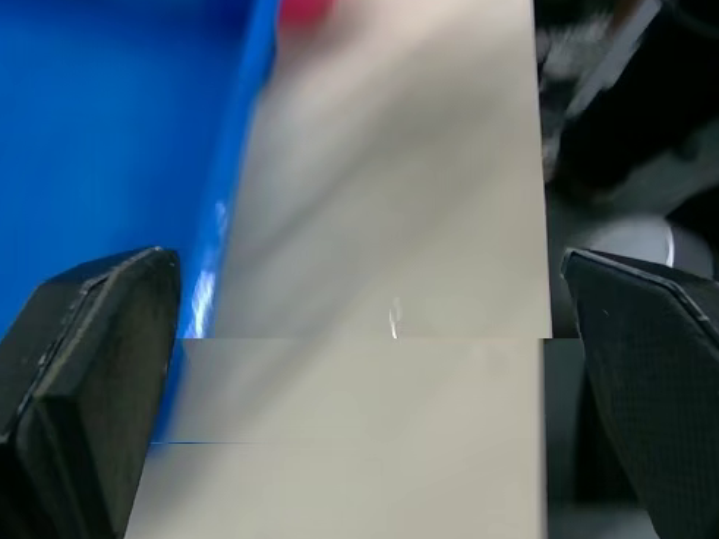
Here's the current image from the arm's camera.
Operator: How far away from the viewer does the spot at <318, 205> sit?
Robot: 30.2 cm.
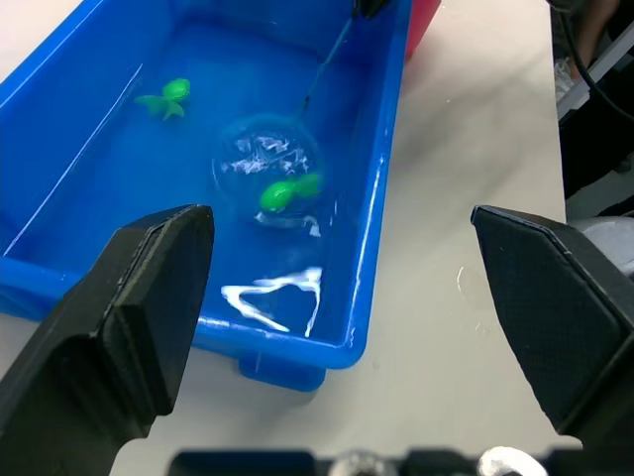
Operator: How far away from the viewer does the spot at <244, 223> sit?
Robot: 22.4 cm.
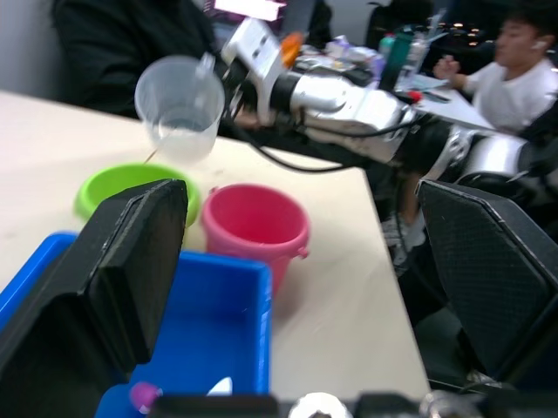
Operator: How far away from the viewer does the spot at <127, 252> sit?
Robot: 6.1 cm.
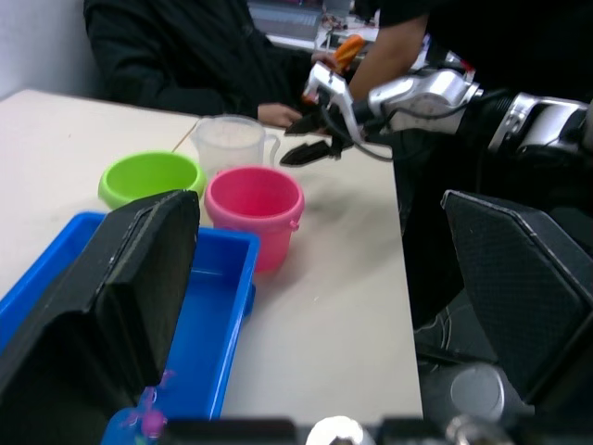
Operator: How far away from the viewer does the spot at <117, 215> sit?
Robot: 7.2 cm.
